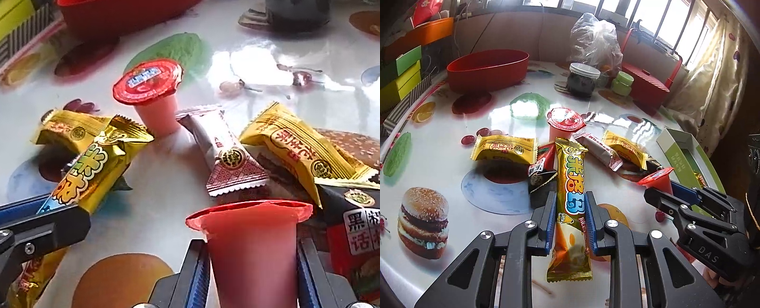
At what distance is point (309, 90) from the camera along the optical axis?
0.223 metres

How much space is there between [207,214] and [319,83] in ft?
0.526

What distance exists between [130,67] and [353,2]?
25.3 cm

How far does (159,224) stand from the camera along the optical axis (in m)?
0.181

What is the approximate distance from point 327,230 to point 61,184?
5.24 inches

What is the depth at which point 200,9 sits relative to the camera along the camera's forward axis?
0.372m

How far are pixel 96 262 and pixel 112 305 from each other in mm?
29

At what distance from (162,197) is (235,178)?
0.047 meters

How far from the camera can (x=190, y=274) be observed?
3.83 inches

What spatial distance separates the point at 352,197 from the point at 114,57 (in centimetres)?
28.4

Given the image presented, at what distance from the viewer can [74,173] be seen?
16.6cm

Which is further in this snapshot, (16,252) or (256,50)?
(256,50)

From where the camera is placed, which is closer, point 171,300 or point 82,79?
point 171,300

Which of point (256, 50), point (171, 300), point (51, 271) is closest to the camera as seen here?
point (171, 300)

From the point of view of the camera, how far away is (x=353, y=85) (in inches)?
8.46

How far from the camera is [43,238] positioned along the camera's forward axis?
12.9 centimetres

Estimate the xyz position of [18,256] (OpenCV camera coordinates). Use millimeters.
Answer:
(-70, 40, 115)

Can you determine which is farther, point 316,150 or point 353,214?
point 316,150

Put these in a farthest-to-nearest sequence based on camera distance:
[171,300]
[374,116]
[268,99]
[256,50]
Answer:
[256,50] > [268,99] > [374,116] > [171,300]

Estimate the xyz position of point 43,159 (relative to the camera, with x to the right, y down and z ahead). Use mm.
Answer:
(-122, 4, 252)

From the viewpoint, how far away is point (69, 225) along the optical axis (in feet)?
0.480

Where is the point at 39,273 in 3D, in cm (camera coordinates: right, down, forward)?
(-7.4, 5.5, 13.8)

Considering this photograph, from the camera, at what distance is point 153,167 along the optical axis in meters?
0.211
